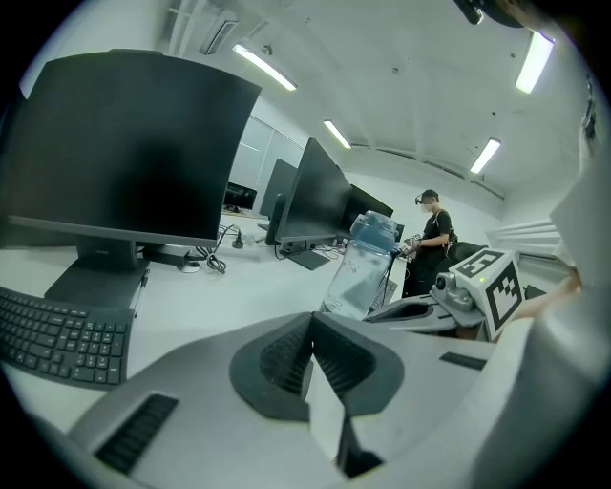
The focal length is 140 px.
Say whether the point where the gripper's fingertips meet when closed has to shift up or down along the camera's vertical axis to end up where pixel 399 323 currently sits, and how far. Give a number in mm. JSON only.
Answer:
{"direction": "down", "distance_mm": 34}

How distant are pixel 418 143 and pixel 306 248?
409.8 cm

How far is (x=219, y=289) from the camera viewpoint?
0.975 ft

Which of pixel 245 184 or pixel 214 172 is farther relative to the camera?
pixel 245 184

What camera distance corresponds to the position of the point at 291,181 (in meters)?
0.78

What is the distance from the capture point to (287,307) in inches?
12.93

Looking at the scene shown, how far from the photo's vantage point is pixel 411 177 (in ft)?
10.81

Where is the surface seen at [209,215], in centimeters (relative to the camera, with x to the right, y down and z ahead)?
(-17.2, -4.9, 22.0)

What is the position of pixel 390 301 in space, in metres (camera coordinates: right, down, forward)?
(0.320, 0.227, 0.496)

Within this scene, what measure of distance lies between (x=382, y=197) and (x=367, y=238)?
13.985ft

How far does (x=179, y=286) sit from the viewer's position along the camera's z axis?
250 mm

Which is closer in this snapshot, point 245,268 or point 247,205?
point 245,268

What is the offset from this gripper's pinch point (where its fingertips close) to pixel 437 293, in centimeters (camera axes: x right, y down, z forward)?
(16.6, 1.5, 4.0)

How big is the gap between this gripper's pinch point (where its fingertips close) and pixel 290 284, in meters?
0.34

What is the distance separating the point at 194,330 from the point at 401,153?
5.11 meters

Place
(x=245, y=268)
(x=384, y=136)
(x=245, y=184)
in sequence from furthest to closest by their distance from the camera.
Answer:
(x=384, y=136), (x=245, y=184), (x=245, y=268)

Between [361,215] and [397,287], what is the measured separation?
25.35 inches

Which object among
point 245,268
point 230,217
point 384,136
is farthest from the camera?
point 384,136

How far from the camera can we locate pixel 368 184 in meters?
3.95

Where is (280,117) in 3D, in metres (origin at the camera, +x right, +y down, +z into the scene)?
(-0.602, -2.651, 2.446)

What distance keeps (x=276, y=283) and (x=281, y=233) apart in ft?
0.48

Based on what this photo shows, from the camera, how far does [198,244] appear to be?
22.1 centimetres

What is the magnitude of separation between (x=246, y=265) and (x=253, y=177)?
279.3cm

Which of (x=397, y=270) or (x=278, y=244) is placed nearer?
(x=278, y=244)

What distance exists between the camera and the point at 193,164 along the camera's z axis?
0.18 meters

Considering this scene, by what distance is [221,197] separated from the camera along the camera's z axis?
0.22 m

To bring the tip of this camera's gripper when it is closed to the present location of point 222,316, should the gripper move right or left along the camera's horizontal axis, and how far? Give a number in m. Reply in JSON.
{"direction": "left", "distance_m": 0.171}
